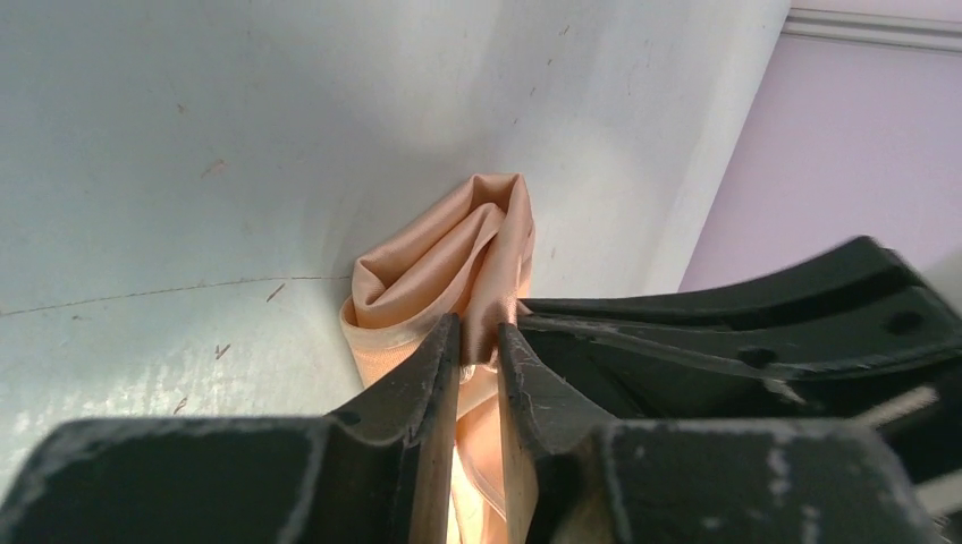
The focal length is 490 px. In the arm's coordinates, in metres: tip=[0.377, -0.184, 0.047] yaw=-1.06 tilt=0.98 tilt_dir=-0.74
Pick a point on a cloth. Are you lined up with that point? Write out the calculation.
Cloth: pixel (452, 265)
Where the gripper would land if lowered vertically: (478, 331)
Gap right in the image: about 0.008 m, after correcting for the viewing angle (in raw pixels, the point is left of the landing spot)
Gap up in the image: about 0.014 m
Image right, in the arm's axes = (cos(yaw), sin(yaw)) = (cos(-1.06), sin(-1.06)) = (0.489, -0.872)
Image up, in the arm's axes = (-sin(yaw), cos(yaw)) = (0.872, 0.489)
Move = gap right * image right + gap up * image up = 0.008 * (0.489, -0.872) + 0.014 * (0.872, 0.489) = (0.016, 0.000) m
New position = tip + move = (0.377, -0.184) + (0.016, 0.000) = (0.393, -0.184) m
Distance to move = sqrt(0.016^2 + 0.000^2) = 0.016 m
Lined up (within 0.02 m)? 0.016 < 0.02, so yes
